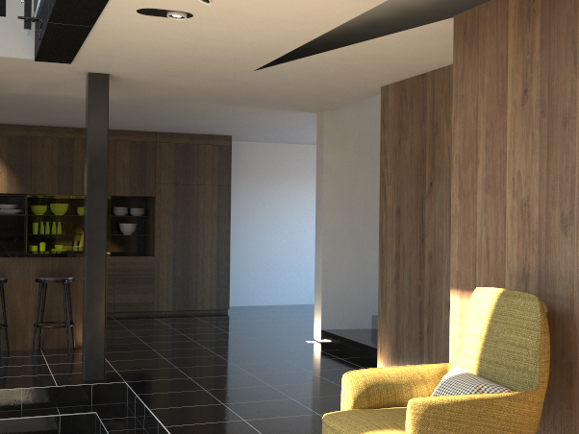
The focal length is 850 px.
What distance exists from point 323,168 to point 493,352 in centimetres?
595

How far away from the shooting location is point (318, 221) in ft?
32.9

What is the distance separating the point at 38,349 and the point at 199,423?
3877 mm

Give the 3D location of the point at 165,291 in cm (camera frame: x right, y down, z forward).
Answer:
(-181, 110, 1269)

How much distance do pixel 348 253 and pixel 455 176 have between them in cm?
491

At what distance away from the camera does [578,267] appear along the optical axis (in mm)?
4015

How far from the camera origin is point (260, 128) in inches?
467

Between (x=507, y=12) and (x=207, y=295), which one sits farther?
(x=207, y=295)

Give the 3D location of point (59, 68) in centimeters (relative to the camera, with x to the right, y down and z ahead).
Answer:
(-196, -127, 738)

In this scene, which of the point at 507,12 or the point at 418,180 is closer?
the point at 507,12

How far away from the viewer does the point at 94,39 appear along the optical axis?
20.2 ft

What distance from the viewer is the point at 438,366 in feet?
14.7

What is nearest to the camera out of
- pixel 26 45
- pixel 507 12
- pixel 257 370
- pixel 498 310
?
pixel 498 310

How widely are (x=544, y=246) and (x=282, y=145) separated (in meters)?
10.1

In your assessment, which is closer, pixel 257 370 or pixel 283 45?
pixel 283 45

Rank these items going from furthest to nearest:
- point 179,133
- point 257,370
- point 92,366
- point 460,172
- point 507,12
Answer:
1. point 179,133
2. point 257,370
3. point 92,366
4. point 460,172
5. point 507,12

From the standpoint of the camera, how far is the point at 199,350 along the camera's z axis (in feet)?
30.4

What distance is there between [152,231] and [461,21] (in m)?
8.45

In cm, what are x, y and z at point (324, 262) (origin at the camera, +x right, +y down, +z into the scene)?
(41, 53, 991)

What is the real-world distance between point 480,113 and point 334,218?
16.9 feet

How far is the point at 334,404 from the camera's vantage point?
6.60 metres

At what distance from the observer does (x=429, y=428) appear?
3623 mm

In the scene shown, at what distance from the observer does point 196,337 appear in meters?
10.3
